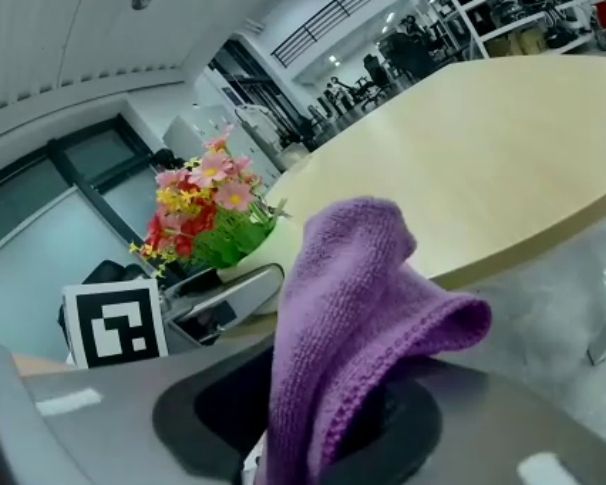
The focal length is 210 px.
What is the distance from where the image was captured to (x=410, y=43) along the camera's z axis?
143.9 centimetres

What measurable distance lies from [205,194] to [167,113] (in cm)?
295.6

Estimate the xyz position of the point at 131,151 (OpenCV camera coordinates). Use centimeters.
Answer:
(-212.6, -109.2, 210.1)

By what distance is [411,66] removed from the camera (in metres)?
1.464

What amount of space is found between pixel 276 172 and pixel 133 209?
177.5 cm

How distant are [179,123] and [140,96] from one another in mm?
919

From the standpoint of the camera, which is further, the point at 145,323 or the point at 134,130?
the point at 134,130

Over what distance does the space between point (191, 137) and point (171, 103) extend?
103.5 centimetres

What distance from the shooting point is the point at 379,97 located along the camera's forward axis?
4.228 metres

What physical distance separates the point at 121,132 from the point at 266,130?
2.104 m

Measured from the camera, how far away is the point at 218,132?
213.0 centimetres

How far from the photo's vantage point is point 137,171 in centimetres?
203.4

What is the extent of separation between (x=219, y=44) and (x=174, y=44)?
2.101 feet

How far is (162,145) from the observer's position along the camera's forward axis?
2.023 metres

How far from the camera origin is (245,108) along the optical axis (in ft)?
10.018

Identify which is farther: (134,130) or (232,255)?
(134,130)

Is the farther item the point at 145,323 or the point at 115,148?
the point at 115,148

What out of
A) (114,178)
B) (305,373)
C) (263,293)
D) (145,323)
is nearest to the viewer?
(305,373)

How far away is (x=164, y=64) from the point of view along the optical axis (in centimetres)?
207.8

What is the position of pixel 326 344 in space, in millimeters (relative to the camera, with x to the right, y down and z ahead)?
(8, 36, 72)

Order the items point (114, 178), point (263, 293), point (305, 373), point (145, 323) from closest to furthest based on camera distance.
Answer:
point (305, 373), point (145, 323), point (263, 293), point (114, 178)

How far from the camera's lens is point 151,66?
1912mm

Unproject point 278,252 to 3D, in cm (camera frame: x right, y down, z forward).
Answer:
(-2.6, 1.0, 22.3)
